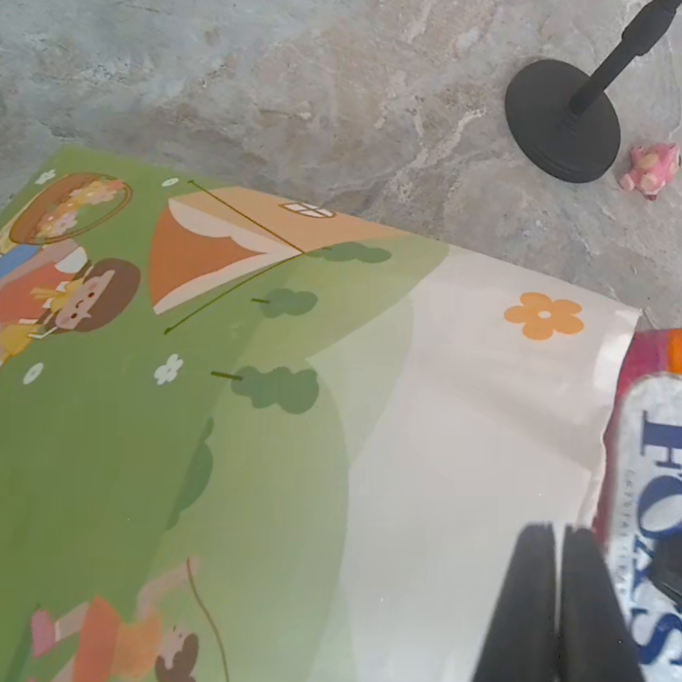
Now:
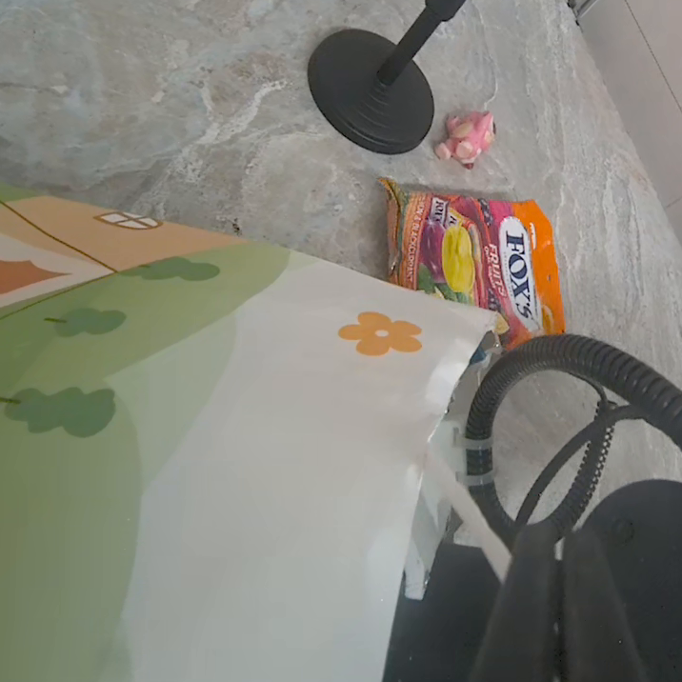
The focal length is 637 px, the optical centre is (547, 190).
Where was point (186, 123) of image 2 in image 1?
[401, 148]
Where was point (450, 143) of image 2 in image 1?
[634, 174]
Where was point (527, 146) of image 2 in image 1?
out of view
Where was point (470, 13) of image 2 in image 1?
[660, 43]
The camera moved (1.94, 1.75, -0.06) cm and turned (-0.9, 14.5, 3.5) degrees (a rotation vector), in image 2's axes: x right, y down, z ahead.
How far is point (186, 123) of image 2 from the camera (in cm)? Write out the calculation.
Match in image 1: (401, 148)
Lens distortion: small
With the camera's turn undone = (401, 148) rotated by (0.9, -14.5, -3.5) degrees = (214, 148)
Disparity in x = 214 - 186 = 28 px
Pixels from centre = 214 - 547 = -333 px
Depth = (focal length · move right - pixels from centre · move ahead) / disparity = (637 · 1.94 - (-333) · (-0.06)) / 28 = (1235.78 - 19.98) / 28 = 1215.8 / 28 = 43.4 cm
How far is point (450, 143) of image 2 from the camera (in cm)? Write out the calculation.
Match in image 1: (634, 174)
Lens distortion: small
With the camera's turn undone = (634, 174) rotated by (0.9, -14.5, -3.5) degrees = (471, 164)
Disparity in x = 471 - 450 = 21 px
Pixels from centre = 471 - 547 = -76 px
Depth = (focal length · move right - pixels from centre · move ahead) / disparity = (637 · 1.94 - (-76) · (-0.06)) / 21 = (1235.78 - 4.56) / 21 = 1231.22 / 21 = 58.6 cm
